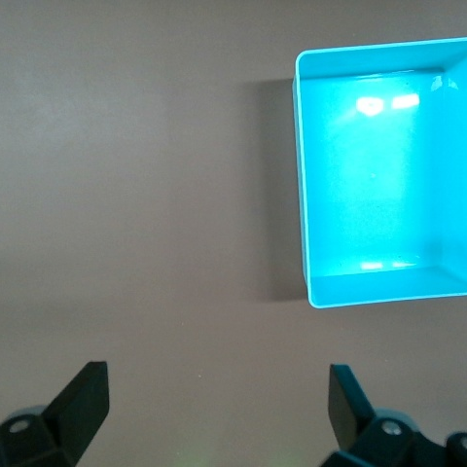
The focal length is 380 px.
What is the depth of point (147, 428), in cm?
64.3
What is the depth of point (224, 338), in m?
0.613
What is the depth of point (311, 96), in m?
0.543
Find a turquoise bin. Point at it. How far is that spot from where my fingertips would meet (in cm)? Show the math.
Where the fingertips would meet: at (222, 372), depth ≈ 16.4 cm
Turquoise bin: at (395, 119), depth ≈ 55.0 cm
Forward = object depth - fingertip depth = 55.0 - 16.4 = 38.6 cm
Right of the fingertips ≈ 22.8 cm
Down from the fingertips ≈ -23.0 cm
Distance = sqrt(forward^2 + right^2 + down^2) = sqrt(38.6^2 + 22.8^2 + (-23.0)^2) = 50.4 cm
